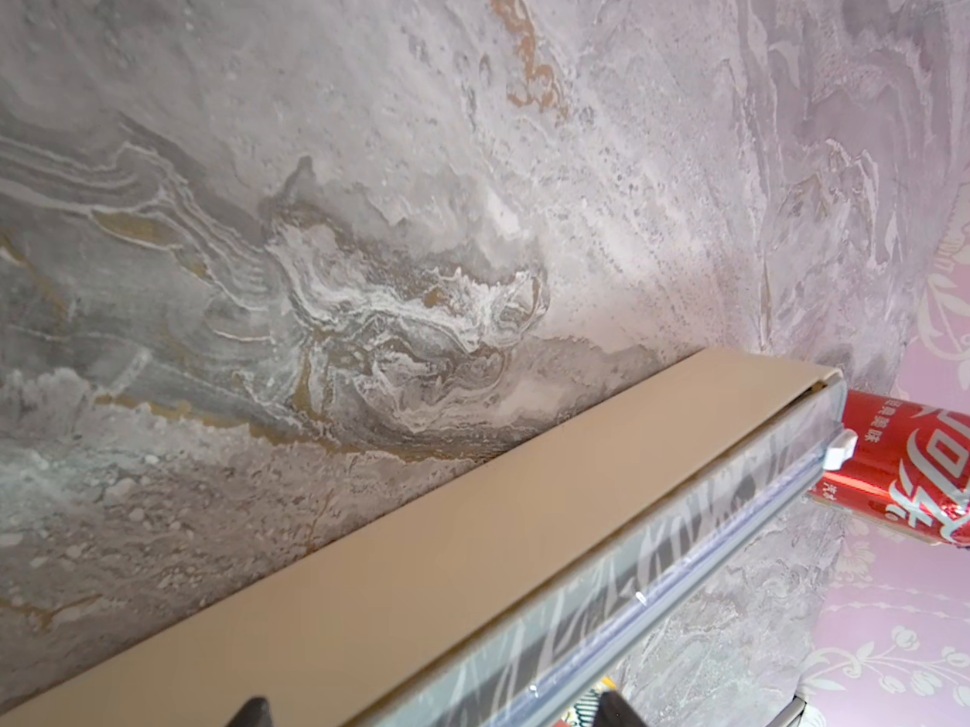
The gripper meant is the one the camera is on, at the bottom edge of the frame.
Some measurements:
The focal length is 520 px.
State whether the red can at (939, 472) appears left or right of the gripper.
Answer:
Right
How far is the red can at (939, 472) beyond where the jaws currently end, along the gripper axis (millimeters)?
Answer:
164 mm
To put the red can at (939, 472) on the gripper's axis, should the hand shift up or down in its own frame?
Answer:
Down
